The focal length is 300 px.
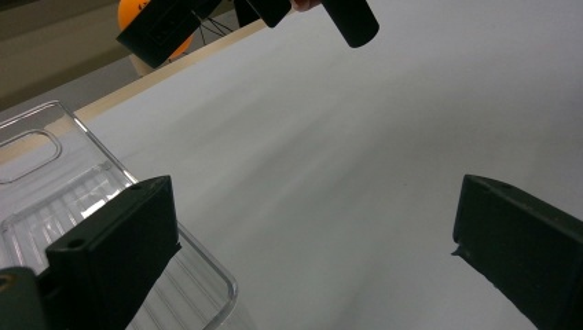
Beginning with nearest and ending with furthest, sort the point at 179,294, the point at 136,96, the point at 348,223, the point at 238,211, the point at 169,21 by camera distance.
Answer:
1. the point at 169,21
2. the point at 179,294
3. the point at 348,223
4. the point at 238,211
5. the point at 136,96

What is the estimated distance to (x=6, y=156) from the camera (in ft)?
1.217

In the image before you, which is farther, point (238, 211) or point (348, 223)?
point (238, 211)

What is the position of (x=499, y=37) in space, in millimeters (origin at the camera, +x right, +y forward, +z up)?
(278, 395, 170)

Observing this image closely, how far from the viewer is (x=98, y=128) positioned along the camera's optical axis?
0.351m

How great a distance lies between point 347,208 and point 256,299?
0.295 feet

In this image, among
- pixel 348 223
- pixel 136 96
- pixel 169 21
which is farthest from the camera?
pixel 136 96

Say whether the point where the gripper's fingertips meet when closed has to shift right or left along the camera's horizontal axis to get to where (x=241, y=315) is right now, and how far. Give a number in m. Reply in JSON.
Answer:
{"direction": "left", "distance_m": 0.039}

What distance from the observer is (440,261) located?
0.185 m

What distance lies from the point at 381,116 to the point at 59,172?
32.8 centimetres

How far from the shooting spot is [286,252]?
20.2cm

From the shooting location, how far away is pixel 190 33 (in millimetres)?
159

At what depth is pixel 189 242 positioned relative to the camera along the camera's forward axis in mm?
204

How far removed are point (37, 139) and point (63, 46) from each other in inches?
34.27

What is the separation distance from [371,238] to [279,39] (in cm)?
37.9

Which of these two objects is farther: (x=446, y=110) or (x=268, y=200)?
(x=446, y=110)

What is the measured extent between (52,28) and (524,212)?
1334 mm

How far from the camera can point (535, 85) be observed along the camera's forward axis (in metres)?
0.307

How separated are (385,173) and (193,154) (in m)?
0.180

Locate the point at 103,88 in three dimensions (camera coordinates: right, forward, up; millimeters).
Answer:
(-957, 1509, 390)

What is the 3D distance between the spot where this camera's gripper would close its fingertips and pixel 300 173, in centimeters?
14.1

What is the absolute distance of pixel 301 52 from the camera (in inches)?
16.91

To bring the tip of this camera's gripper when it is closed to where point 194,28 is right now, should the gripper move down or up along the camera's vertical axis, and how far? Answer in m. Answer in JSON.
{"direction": "up", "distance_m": 0.080}

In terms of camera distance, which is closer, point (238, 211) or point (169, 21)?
point (169, 21)

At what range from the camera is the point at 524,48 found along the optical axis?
0.365 metres

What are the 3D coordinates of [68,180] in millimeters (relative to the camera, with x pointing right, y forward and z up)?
(-217, 288, -15)

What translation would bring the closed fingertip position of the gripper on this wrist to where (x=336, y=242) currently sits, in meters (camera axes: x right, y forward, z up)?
(0.021, 0.089, -0.045)
